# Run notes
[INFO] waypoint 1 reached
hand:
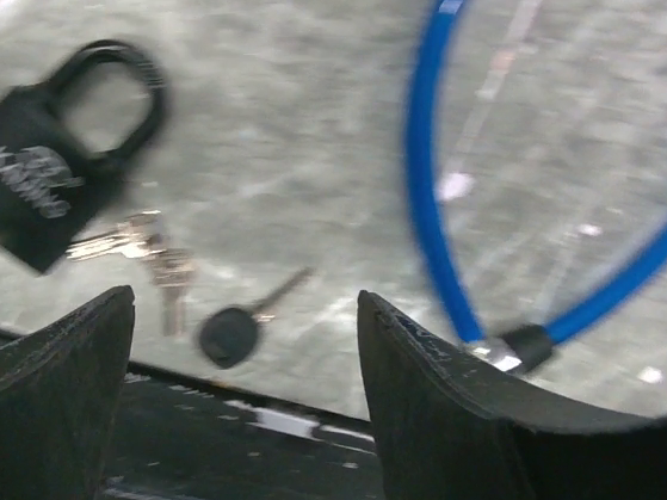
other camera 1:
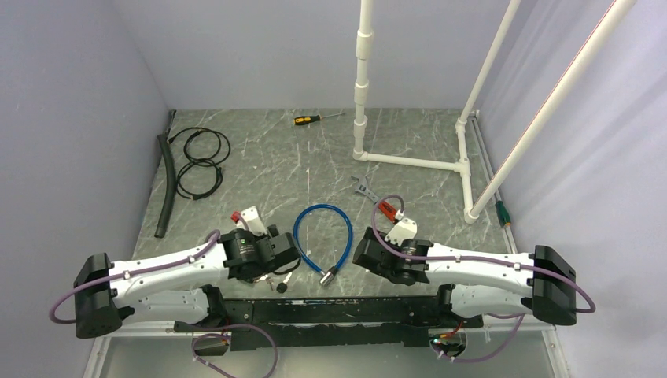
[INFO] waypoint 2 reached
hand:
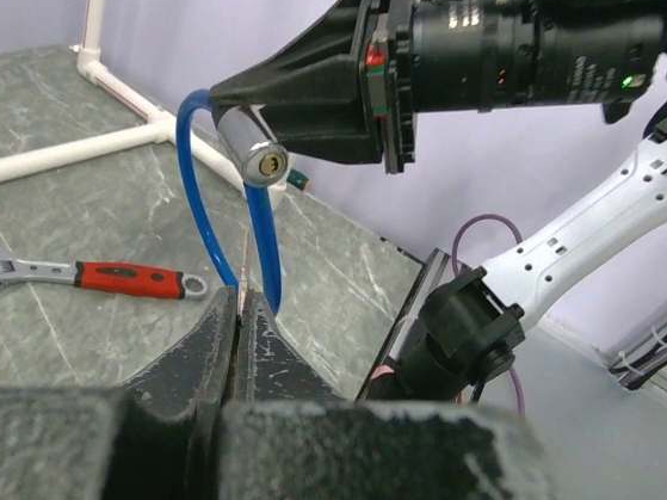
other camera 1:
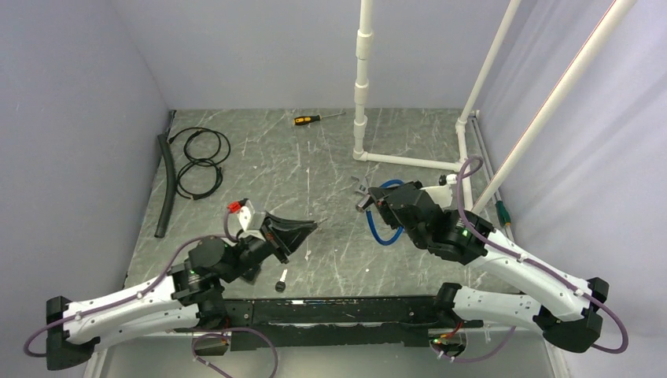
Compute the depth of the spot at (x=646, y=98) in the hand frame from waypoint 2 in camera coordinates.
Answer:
Roughly 62 centimeters.
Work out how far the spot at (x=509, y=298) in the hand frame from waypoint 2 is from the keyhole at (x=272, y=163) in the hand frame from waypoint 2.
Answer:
Roughly 31 centimeters.
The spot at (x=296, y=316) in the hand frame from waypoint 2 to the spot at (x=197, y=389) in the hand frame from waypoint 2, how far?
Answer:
Roughly 50 centimeters.
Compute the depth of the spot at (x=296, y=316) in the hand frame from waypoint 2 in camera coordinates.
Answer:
Roughly 58 centimeters.
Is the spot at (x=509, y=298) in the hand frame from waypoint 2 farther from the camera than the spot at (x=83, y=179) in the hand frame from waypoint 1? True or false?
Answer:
True.
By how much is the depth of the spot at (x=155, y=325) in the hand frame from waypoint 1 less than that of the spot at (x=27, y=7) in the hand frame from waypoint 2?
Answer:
50 centimeters.
